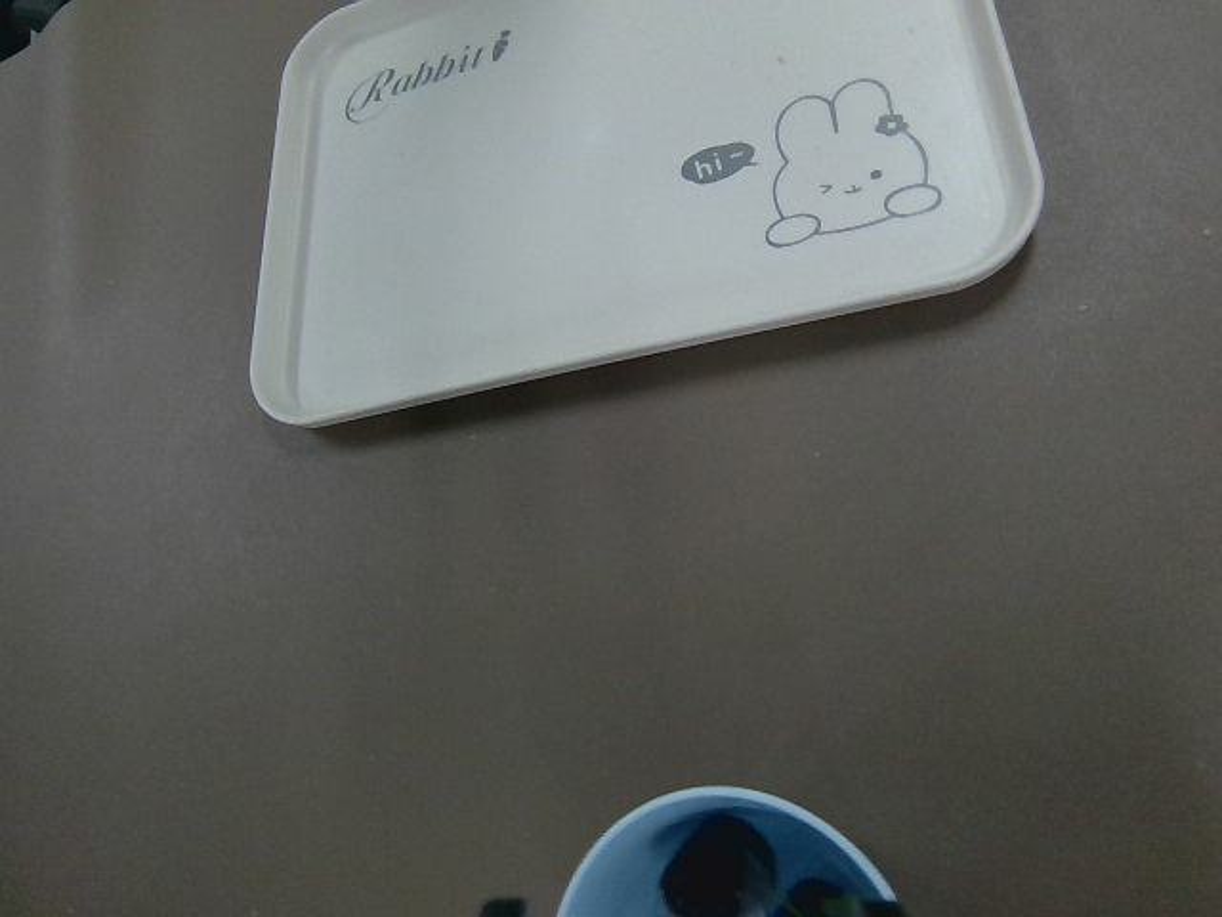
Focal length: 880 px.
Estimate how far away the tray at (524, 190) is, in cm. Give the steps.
Physical span ~ 31.0 cm
Edges: (266, 229), (1011, 70)
Span in pixels = sqrt((1011 - 266)**2 + (229 - 70)**2) = 762 px
Depth = focal length * physical span / span in pixels = 880 * 31.0 / 762 = 35.8 cm
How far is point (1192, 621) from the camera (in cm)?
23.4
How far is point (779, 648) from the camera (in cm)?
26.9
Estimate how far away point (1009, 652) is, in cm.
24.7
